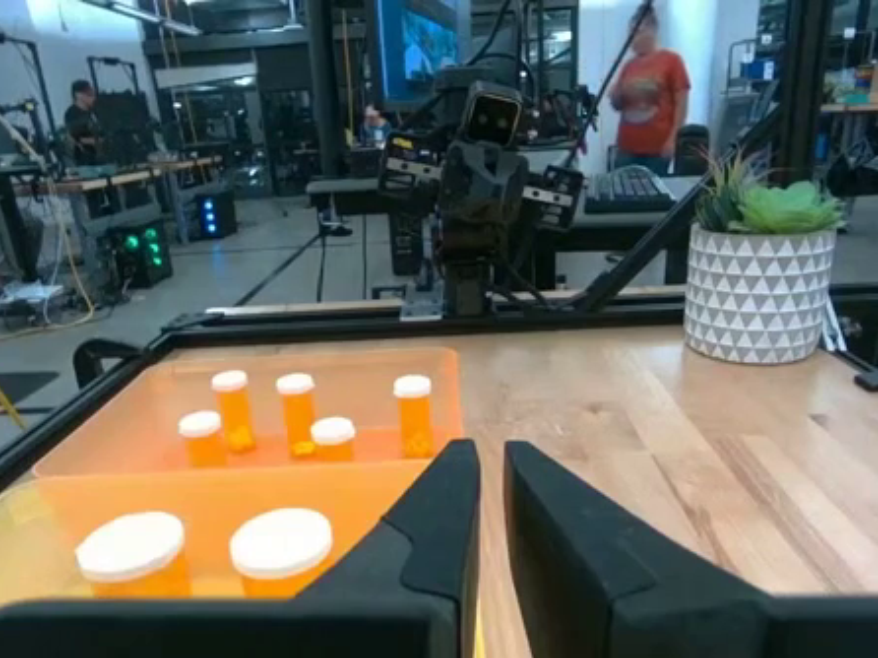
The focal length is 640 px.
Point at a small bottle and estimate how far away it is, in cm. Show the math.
Location: (229, 383)
Endpoints: (228, 371), (237, 451)
Apparent size = √((237 - 228)² + (451 - 371)²) = 81 px
True size ≈ 6.6 cm
Distance from the camera = focal length · true size / apparent size = 640 · 6.6 / 81 = 52.1 cm
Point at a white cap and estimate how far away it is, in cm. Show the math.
Location: (282, 542)
Endpoints: (231, 543), (331, 543)
Apparent size = 331 - 231 = 100 px
True size ≈ 4.4 cm
Distance from the camera = focal length · true size / apparent size = 640 · 4.4 / 100 = 28.2 cm
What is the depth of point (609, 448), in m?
0.480
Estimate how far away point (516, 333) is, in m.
0.742
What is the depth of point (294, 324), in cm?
77.5
